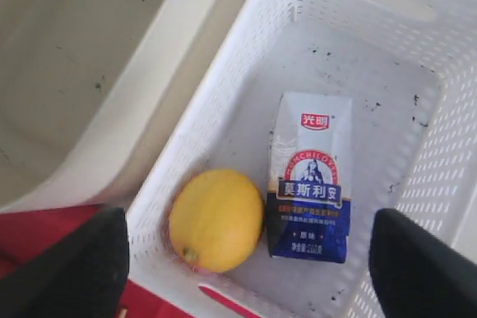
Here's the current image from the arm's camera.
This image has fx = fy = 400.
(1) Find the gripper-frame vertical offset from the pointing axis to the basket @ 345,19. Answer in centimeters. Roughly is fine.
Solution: Up: 4 cm
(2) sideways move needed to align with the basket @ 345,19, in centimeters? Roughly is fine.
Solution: Right: 7 cm
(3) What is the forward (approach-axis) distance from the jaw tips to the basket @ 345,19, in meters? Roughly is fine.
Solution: Approx. 0.19 m
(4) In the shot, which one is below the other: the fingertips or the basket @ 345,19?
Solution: The fingertips
